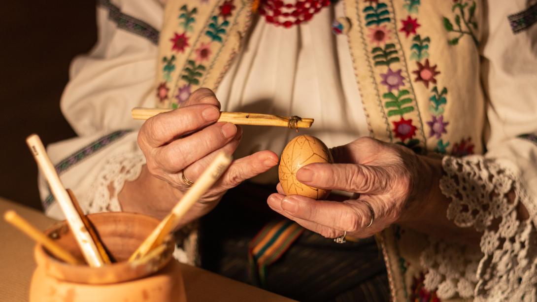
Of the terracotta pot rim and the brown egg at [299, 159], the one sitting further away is the brown egg.
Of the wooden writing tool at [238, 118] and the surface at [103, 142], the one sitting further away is the surface at [103, 142].
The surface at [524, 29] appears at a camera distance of 893mm.
